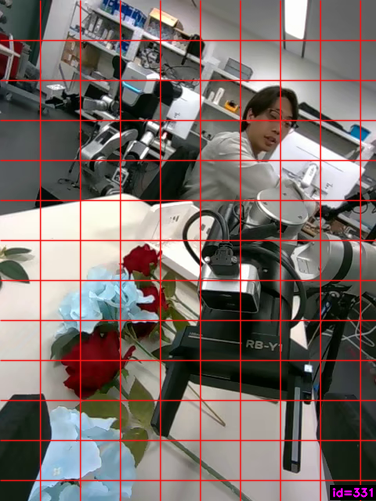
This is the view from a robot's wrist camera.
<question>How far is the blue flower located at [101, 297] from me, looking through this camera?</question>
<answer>About 0.40 metres.</answer>
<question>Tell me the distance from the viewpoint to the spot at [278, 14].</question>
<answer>Depth: 4.59 metres.</answer>
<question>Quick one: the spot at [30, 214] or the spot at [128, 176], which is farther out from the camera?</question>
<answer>The spot at [128, 176] is the more distant one.</answer>
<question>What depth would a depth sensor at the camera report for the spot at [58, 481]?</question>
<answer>Depth: 0.19 metres.</answer>
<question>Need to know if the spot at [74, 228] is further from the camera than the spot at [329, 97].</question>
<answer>no</answer>
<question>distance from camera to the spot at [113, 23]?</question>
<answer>Its depth is about 5.60 metres.</answer>
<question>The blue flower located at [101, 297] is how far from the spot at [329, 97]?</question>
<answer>Close to 5.79 metres.</answer>
